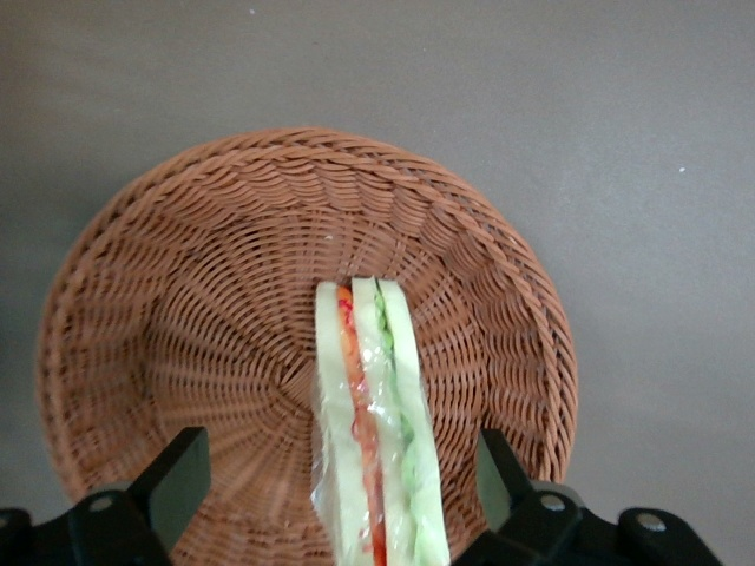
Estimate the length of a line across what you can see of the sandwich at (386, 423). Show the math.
True size ≈ 5.1 cm
Endpoints: (320, 431), (430, 418)
Size in pixels = √((430 - 320)² + (431 - 418)²) = 111 px
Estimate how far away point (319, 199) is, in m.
0.260
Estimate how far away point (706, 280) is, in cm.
28.1
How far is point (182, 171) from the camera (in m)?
0.225
